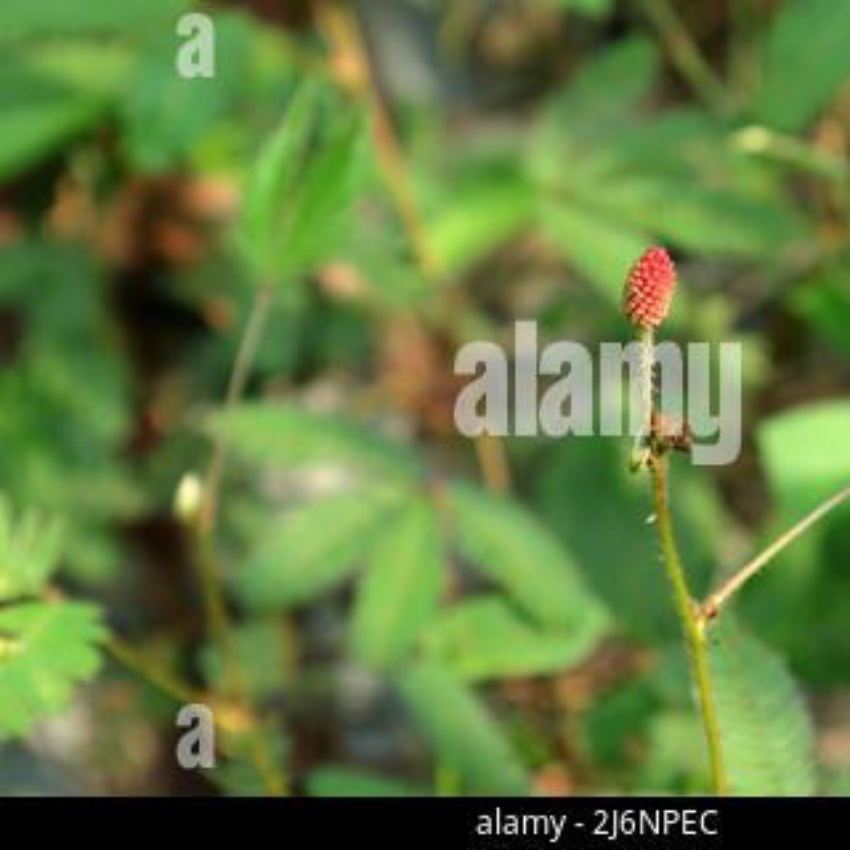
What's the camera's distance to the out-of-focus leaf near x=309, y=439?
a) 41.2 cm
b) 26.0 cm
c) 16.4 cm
a) 41.2 cm
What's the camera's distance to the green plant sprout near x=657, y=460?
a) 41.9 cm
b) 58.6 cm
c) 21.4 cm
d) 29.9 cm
d) 29.9 cm
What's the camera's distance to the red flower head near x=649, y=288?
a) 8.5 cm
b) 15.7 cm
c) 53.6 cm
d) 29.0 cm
d) 29.0 cm
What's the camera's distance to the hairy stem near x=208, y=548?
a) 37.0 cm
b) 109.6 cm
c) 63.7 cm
a) 37.0 cm
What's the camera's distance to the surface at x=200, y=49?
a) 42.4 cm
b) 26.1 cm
a) 42.4 cm
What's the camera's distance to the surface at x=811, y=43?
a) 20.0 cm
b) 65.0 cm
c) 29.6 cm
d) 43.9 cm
d) 43.9 cm
